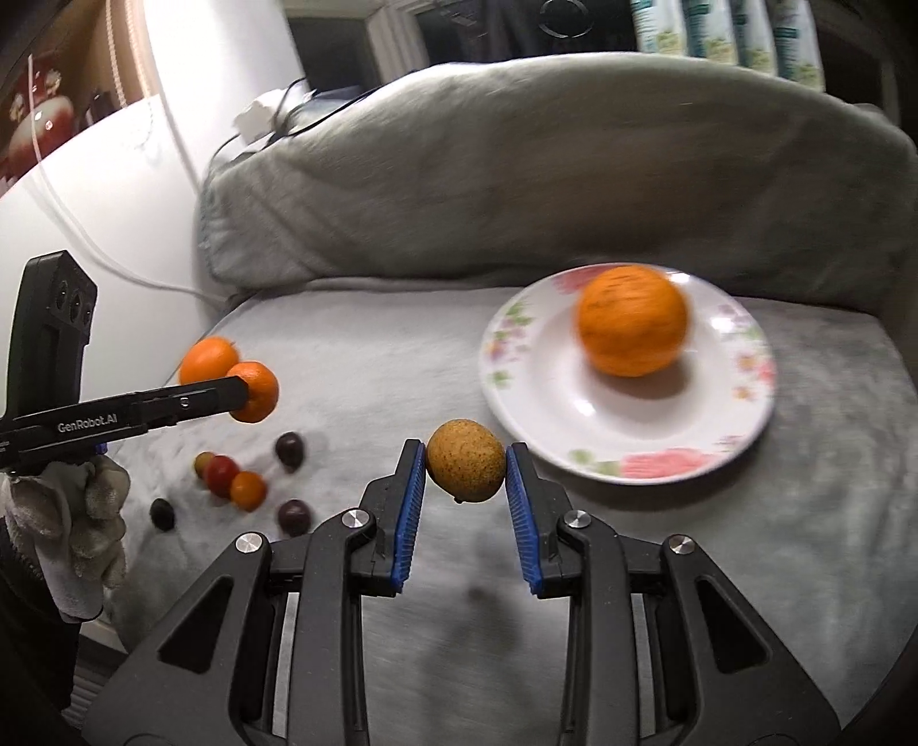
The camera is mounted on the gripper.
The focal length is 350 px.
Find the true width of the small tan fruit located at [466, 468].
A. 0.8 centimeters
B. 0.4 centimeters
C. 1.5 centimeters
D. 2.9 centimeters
D
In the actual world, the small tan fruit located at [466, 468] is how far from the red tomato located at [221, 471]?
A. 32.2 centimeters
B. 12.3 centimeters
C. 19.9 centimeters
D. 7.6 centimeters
C
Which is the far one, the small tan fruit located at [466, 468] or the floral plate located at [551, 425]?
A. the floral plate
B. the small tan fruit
A
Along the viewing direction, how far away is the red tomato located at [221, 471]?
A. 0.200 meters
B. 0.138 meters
A
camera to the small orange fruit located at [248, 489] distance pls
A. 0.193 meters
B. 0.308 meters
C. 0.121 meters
A
